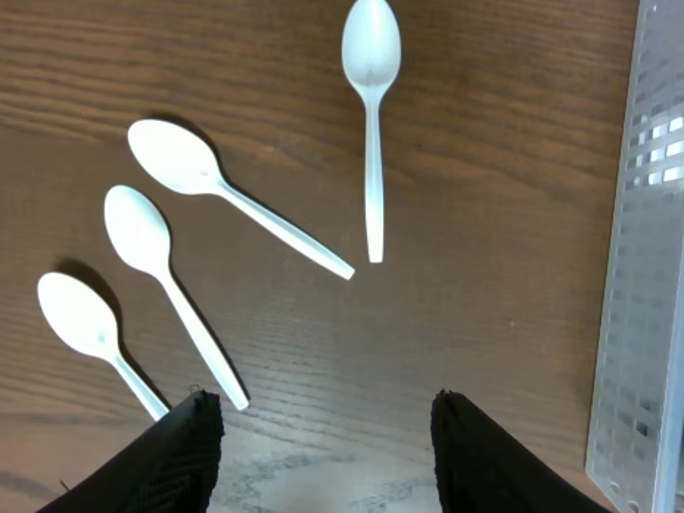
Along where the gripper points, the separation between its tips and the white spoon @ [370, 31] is 25.7 cm.
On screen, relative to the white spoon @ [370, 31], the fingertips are lower.
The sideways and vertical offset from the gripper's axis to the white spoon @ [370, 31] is 3.1 cm right and 6.2 cm up.
